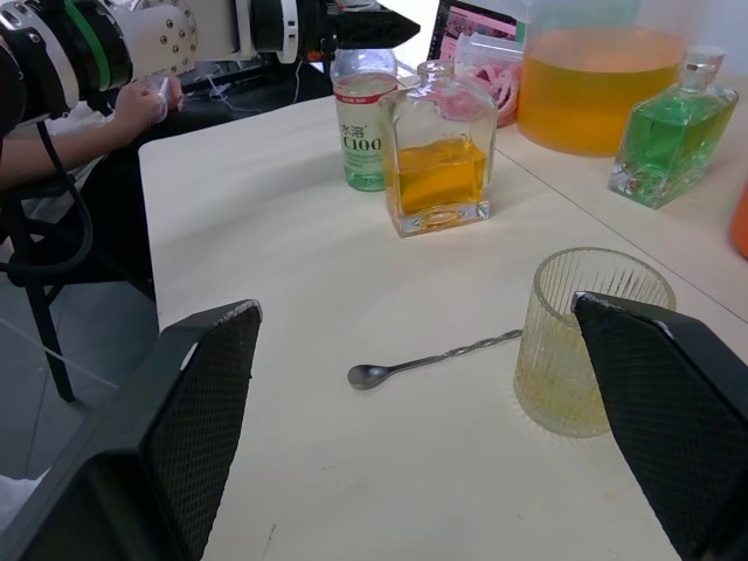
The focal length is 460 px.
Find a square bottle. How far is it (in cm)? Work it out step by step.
Position in the image: (441, 164)
Endpoints: (440, 62), (440, 229)
Size in the image = 229 − 62 = 167 px
Actual size ≈ 14.3 cm
Distance = focal length × actual size ÷ size in the image = 460 × 14.3 ÷ 167 = 39.4 cm
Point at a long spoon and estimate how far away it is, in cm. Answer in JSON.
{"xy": [433, 358], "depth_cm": 32.3}
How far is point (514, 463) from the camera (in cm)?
26.4
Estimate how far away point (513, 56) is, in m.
0.63
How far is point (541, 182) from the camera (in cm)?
47.9
